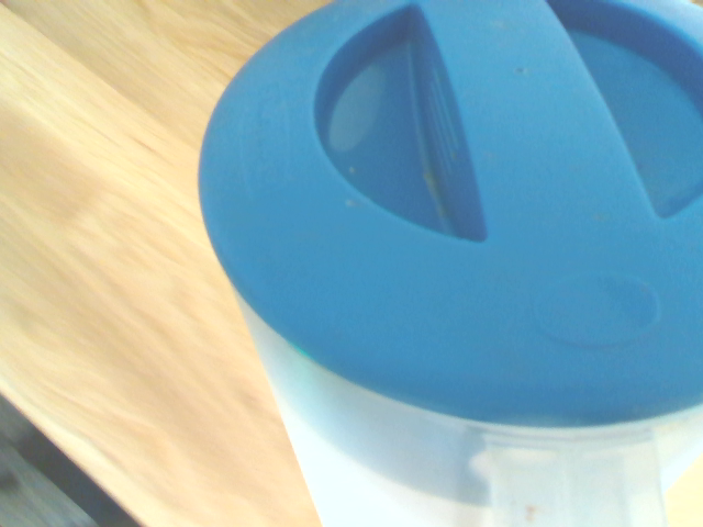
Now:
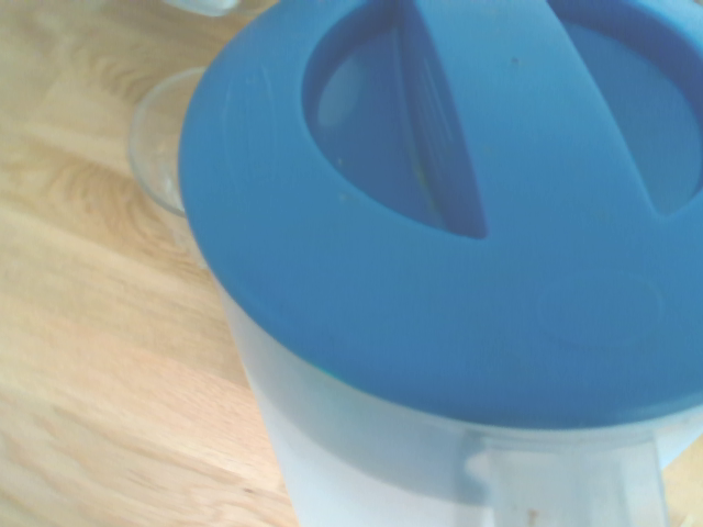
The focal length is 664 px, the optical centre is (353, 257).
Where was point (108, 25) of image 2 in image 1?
out of view
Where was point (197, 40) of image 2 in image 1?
out of view
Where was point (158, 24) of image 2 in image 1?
out of view
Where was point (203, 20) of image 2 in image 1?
out of view
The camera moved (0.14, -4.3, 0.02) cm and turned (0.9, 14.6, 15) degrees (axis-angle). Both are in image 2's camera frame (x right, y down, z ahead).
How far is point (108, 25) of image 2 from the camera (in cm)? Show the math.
In image 1: out of view, so can't triangulate
Estimated depth ≈ 48.8 cm
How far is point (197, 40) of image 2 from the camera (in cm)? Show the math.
In image 1: out of view, so can't triangulate
Estimated depth ≈ 49.8 cm
